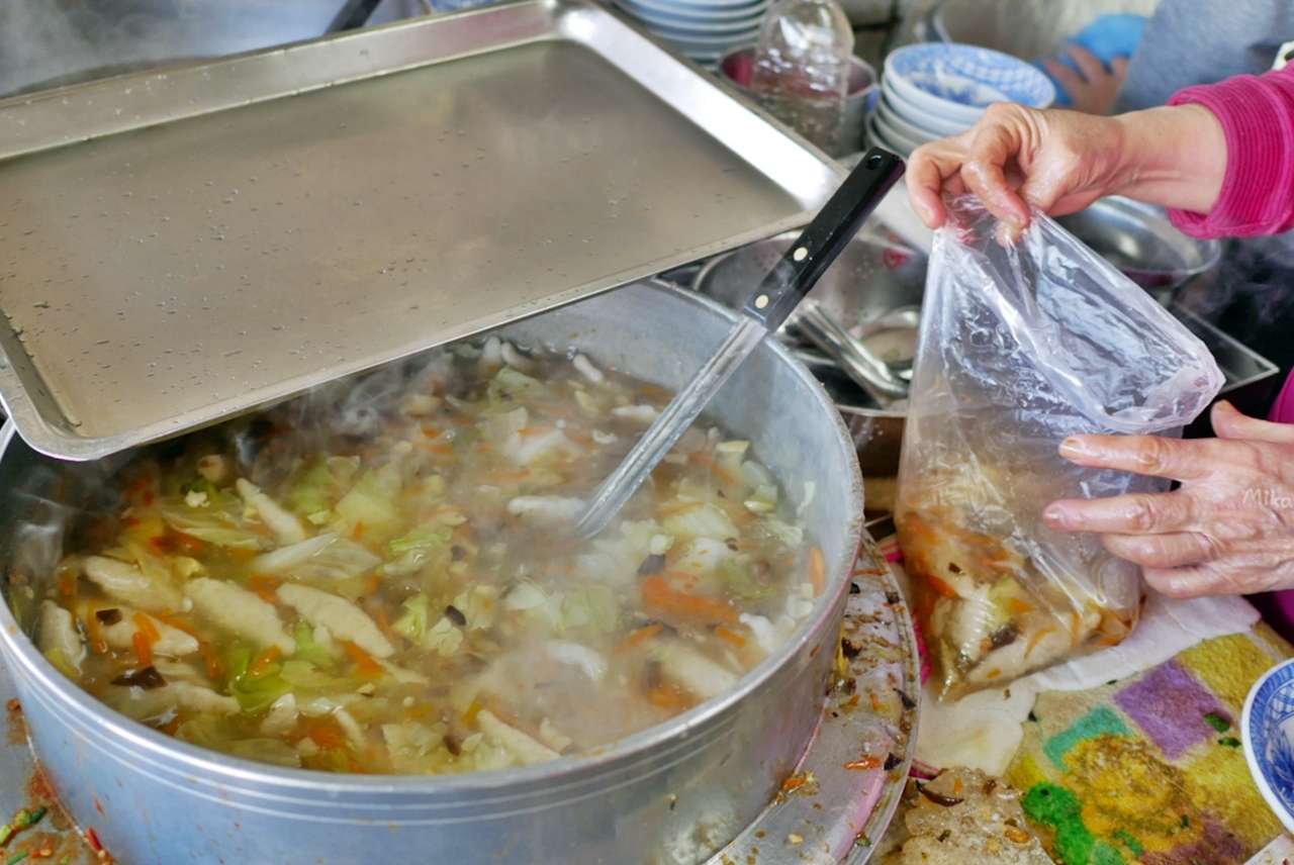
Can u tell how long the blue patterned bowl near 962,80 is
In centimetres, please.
13.5
